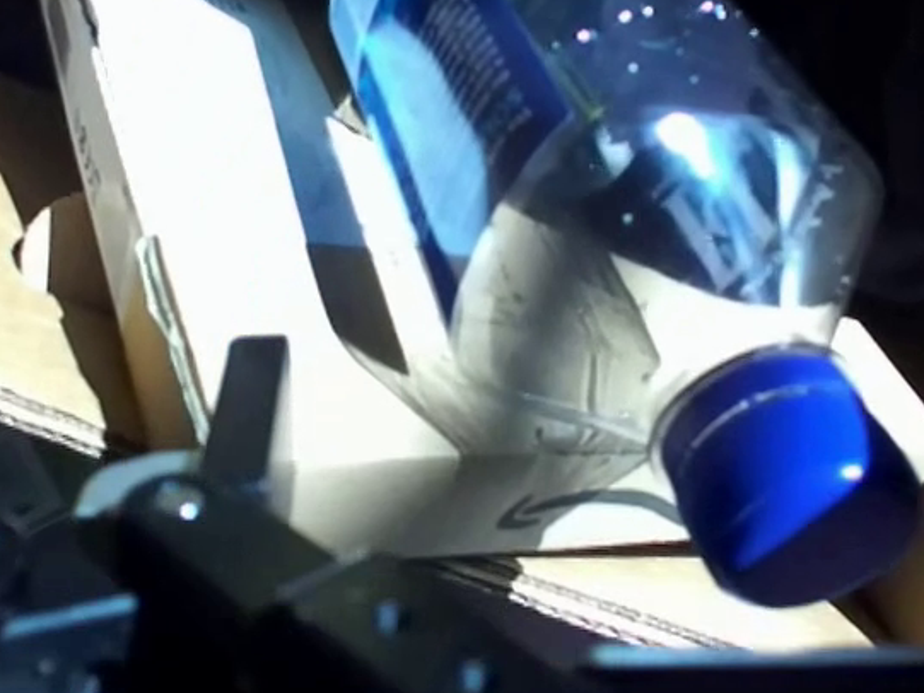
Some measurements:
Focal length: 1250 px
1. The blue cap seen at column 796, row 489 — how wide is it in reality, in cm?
About 2.7 centimetres, judging by the image.
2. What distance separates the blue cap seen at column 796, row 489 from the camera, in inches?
The blue cap seen at column 796, row 489 sits about 6.2 inches away.
